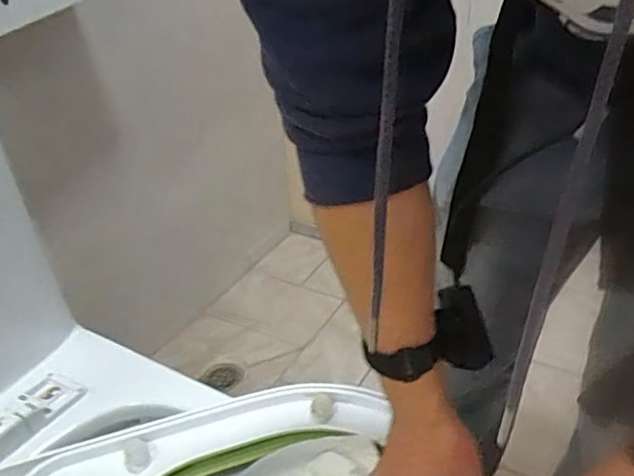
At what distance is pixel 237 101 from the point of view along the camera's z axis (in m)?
1.42

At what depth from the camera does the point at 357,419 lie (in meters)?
0.60

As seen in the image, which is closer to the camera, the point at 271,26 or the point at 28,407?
the point at 271,26

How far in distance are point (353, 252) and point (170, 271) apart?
96.9 cm

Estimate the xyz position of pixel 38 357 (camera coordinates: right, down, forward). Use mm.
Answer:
(-344, 153, 783)

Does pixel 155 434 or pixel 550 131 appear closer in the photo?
pixel 550 131

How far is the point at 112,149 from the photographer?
44.13 inches

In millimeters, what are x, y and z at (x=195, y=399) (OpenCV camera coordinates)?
(-160, 220, 810)

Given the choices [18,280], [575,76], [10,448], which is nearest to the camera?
[575,76]

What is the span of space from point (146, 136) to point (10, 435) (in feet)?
2.22

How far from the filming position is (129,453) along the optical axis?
0.60 m

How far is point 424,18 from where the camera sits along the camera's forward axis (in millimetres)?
323

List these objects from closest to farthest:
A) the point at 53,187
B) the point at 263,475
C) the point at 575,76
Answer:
the point at 575,76 → the point at 263,475 → the point at 53,187

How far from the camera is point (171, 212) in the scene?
1297 millimetres

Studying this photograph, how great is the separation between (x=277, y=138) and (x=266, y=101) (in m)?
0.10

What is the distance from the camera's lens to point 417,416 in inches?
17.47

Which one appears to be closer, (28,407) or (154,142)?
(28,407)

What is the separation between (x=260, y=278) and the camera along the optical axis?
1.48 metres

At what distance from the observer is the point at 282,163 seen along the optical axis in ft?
5.10

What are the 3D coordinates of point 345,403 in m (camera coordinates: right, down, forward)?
(0.033, 0.176, 0.613)

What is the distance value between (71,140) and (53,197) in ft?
0.32

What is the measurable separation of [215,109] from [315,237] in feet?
1.35

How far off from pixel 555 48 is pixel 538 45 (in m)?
0.01
